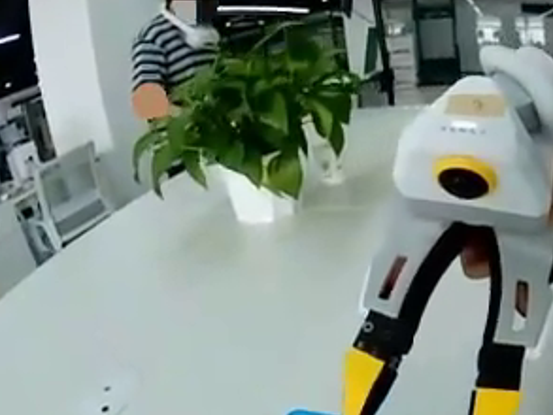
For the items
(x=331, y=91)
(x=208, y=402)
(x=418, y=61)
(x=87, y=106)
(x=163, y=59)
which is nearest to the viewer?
(x=208, y=402)

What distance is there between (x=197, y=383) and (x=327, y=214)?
40.9cm

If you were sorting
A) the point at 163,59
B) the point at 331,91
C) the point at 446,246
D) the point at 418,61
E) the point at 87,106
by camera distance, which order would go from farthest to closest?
the point at 418,61, the point at 87,106, the point at 163,59, the point at 331,91, the point at 446,246

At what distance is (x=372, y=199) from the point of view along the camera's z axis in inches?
28.44

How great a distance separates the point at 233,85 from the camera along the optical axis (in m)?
0.62

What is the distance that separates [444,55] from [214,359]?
6.28 m

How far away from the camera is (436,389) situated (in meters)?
0.29

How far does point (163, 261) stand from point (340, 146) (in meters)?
0.38

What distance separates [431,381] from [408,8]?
21.003ft

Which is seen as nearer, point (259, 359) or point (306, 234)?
point (259, 359)

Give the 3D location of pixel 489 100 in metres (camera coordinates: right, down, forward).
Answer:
(0.086, -0.048, 0.146)

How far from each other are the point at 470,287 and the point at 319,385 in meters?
0.21

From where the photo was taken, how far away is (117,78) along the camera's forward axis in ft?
9.53

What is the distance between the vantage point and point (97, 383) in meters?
0.41

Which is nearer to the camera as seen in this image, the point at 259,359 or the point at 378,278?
the point at 378,278

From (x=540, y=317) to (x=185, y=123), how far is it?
0.59 meters

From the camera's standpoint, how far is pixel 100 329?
0.53m

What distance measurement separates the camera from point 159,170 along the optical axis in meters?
0.60

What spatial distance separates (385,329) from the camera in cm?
19.0

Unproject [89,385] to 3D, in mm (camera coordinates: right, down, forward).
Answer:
(-240, 200, 414)

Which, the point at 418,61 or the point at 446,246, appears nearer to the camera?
the point at 446,246

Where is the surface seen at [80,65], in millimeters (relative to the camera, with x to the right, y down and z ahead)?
(-1633, -1160, 2803)

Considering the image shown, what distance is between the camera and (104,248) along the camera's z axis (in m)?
0.84
